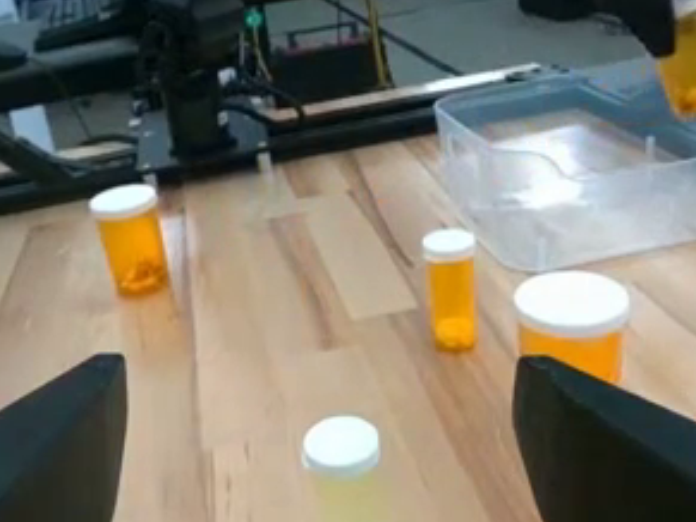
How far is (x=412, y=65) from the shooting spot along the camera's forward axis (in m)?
3.820

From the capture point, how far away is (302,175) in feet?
2.338

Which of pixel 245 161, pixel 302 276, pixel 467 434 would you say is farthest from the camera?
pixel 245 161

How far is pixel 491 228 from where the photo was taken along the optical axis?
521 millimetres

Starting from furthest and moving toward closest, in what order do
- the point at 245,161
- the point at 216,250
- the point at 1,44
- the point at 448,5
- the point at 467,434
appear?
1. the point at 448,5
2. the point at 1,44
3. the point at 245,161
4. the point at 216,250
5. the point at 467,434

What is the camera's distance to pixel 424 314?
0.468 meters

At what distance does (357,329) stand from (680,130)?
31.1 centimetres

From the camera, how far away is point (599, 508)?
0.294 ft

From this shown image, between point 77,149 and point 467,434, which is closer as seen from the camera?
point 467,434

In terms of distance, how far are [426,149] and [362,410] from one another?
0.392 m

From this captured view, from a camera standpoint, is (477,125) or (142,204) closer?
(142,204)

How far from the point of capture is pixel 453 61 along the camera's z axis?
399.4 centimetres

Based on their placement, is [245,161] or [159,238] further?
[245,161]

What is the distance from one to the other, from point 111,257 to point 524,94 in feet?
1.203

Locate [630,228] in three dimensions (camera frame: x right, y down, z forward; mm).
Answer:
(168, -20, 490)

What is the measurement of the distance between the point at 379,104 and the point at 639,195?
384 millimetres

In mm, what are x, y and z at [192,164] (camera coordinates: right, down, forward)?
(-146, -91, 718)

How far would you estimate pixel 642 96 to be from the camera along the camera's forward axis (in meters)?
0.627

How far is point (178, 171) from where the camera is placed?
2.359 feet

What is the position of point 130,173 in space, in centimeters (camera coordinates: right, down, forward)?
(-20.9, -8.4, 72.7)

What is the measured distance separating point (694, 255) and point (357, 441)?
0.306m

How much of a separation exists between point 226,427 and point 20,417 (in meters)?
0.318

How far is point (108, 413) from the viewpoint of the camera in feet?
0.301
